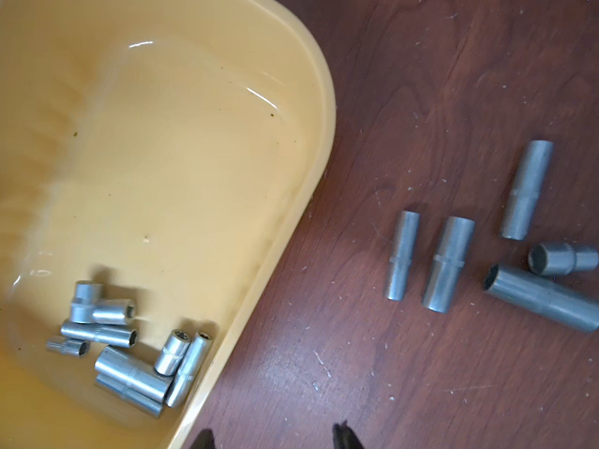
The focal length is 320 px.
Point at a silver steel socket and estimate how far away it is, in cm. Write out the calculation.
Pixel: (197, 350)
Edge pixels: (171, 407), (205, 333)
Size in the image = √((205 − 171)² + (407 − 333)²) = 81 px
Real size ≈ 5.2 cm
Depth = focal length × real size ÷ size in the image = 320 × 5.2 ÷ 81 = 20.5 cm
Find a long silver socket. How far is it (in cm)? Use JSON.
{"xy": [530, 291], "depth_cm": 15.3}
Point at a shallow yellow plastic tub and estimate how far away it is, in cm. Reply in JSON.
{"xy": [138, 121], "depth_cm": 21.5}
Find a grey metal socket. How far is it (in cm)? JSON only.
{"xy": [536, 158], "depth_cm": 15.2}
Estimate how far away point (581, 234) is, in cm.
15.7
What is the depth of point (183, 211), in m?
0.213
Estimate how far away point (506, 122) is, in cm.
16.2
